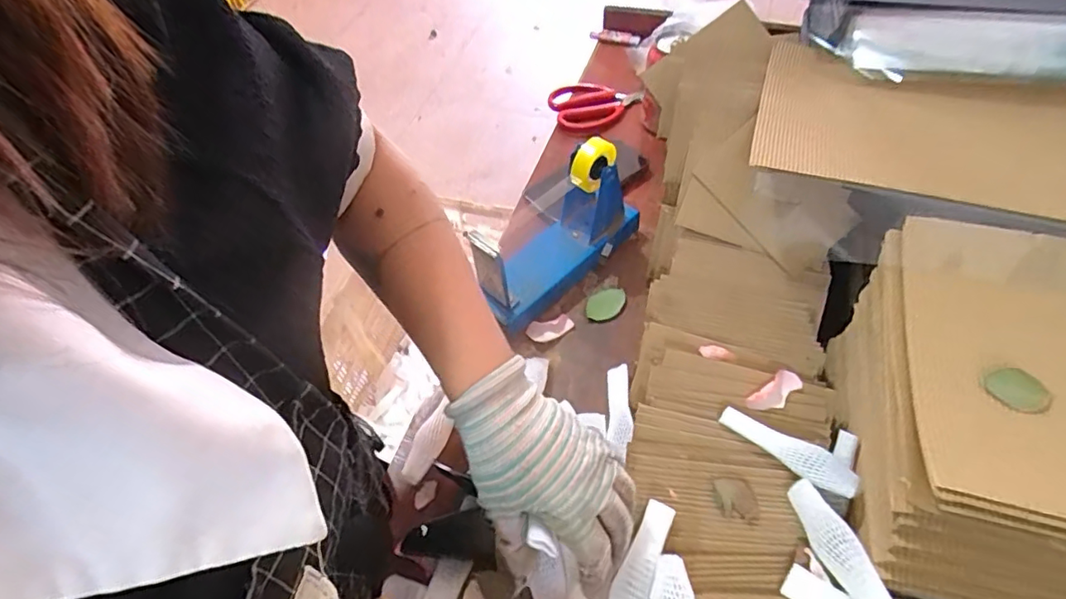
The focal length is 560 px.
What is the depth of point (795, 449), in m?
0.406
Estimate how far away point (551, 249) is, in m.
0.528
